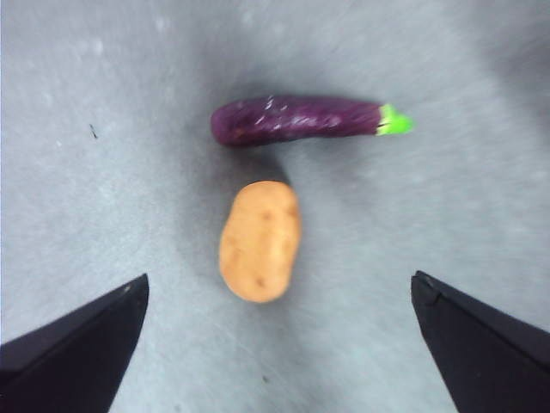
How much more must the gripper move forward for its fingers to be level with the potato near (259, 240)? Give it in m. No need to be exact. Approximately 0.14 meters.
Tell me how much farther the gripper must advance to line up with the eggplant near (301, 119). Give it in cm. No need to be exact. The eggplant near (301, 119): 21 centimeters.
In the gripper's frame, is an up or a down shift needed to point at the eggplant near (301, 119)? It's up.
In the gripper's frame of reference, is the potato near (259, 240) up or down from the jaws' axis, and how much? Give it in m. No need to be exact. Move 0.05 meters down.
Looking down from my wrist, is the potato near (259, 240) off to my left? yes
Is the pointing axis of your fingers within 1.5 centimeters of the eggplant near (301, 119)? no
